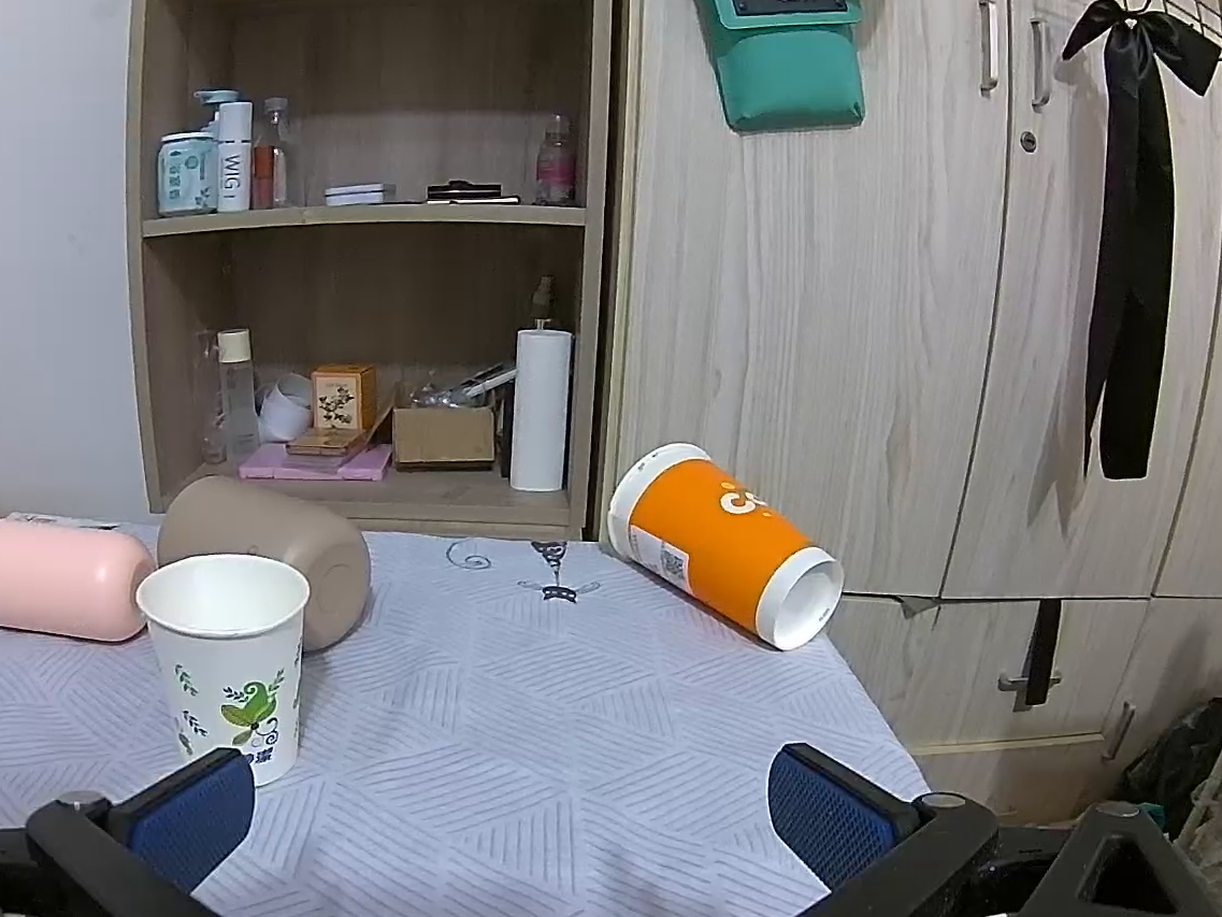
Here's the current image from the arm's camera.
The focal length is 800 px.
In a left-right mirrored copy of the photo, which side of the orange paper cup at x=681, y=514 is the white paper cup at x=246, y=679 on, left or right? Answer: right
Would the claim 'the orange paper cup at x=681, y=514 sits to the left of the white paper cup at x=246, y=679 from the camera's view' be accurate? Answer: no
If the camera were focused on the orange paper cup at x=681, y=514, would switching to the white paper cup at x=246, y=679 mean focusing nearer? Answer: yes
